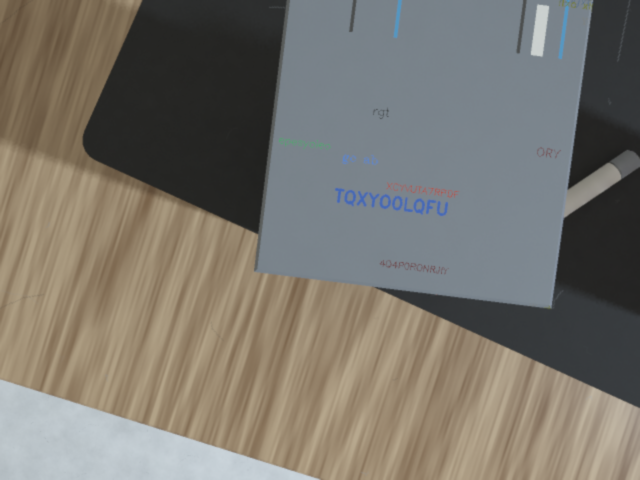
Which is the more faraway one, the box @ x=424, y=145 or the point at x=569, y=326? point at x=569, y=326
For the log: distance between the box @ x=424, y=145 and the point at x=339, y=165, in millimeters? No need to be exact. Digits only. 20
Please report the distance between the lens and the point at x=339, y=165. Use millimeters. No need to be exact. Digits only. 143
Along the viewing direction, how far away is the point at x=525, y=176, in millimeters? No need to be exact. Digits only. 143
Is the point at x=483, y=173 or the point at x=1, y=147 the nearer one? point at x=483, y=173
